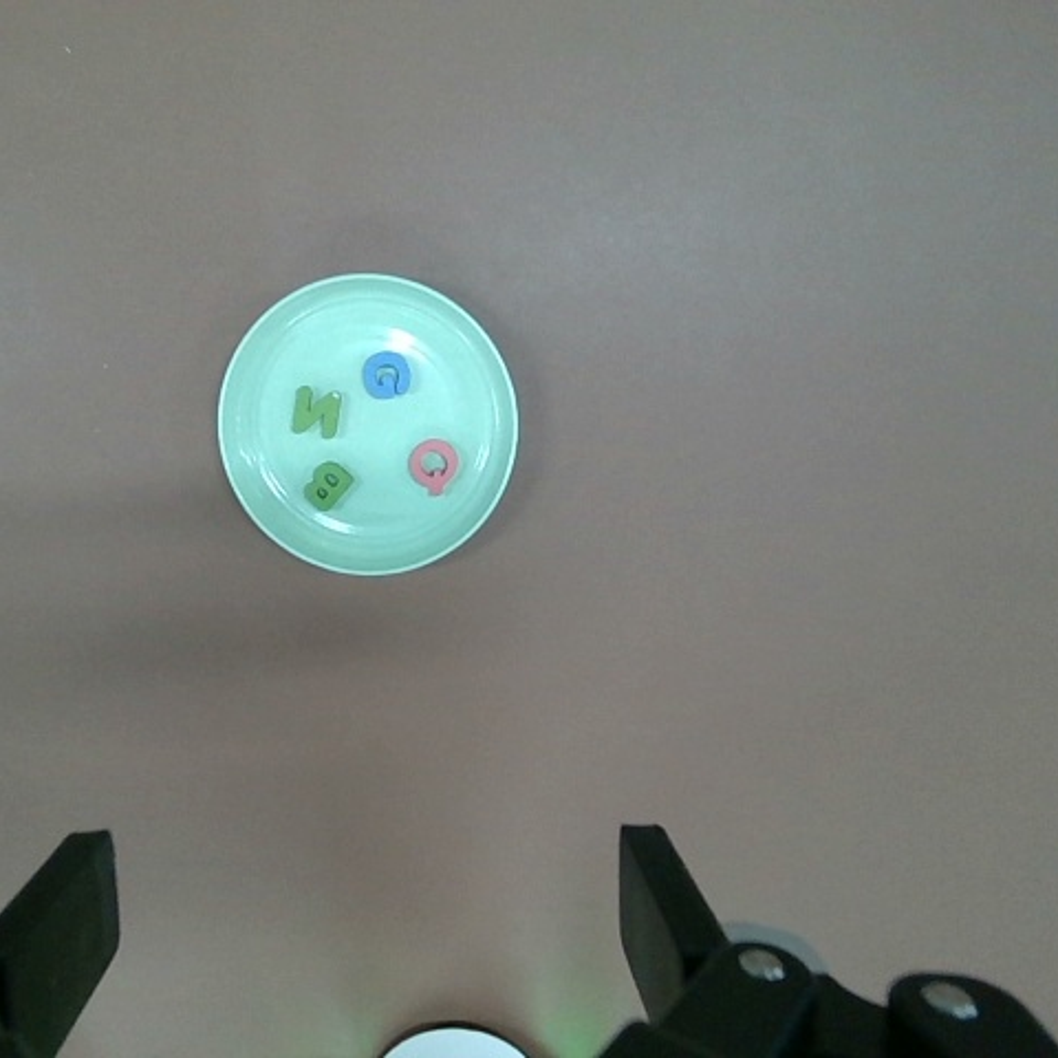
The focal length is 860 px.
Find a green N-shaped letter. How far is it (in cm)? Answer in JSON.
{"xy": [309, 408], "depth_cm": 58.3}
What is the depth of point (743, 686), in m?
0.613
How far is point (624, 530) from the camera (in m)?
0.593
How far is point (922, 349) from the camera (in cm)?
55.8
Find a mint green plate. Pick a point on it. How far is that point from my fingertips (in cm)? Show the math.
Where the fingertips would meet: at (367, 843), depth ~ 16.4 cm
Mint green plate: at (366, 406), depth ~ 58.1 cm
Ahead = object depth - fingertip depth = 58.1 - 16.4 = 41.7 cm
Right of the fingertips ~ -2.8 cm
Down from the fingertips ~ -14.5 cm
Distance = sqrt(ahead**2 + right**2 + down**2) = sqrt(41.7**2 + (-2.8)**2 + (-14.5)**2) = 44.2 cm
